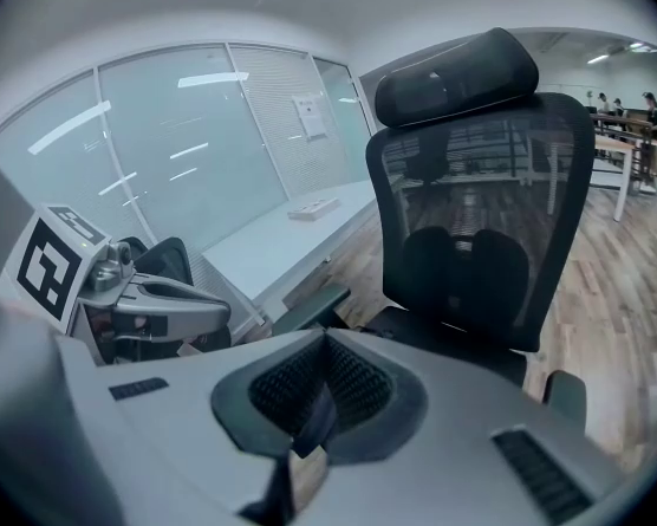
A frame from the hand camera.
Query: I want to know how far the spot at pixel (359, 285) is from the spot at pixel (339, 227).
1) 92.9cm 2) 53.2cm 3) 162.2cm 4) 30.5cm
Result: 1) 92.9cm
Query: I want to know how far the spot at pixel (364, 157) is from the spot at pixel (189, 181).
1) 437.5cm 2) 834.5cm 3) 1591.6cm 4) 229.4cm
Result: 4) 229.4cm
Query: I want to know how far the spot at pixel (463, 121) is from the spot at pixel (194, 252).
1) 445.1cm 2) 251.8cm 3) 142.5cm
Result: 3) 142.5cm
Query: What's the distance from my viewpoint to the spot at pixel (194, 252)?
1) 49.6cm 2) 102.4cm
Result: 2) 102.4cm
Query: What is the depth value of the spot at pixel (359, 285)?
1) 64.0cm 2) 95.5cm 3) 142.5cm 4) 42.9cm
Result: 3) 142.5cm
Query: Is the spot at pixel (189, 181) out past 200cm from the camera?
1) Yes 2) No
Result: 2) No
